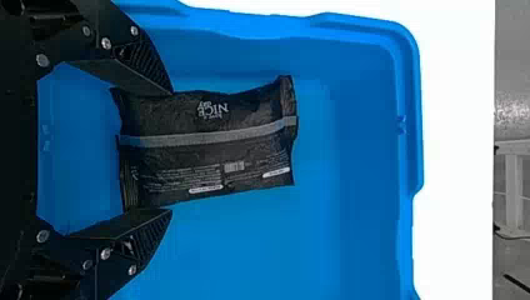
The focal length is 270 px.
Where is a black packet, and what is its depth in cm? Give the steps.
Position in the image: (209, 150)
Opposite edges: (121, 149), (296, 134)
Span in the image = √((296 − 121)² + (149 − 134)²) = 176 px
Physical span ≈ 13.0 cm
Distance = focal length × physical span ÷ span in the image = 270 × 13.0 ÷ 176 = 19.9 cm
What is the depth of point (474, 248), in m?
0.32
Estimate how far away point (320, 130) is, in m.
0.25
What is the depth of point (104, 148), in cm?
19.6
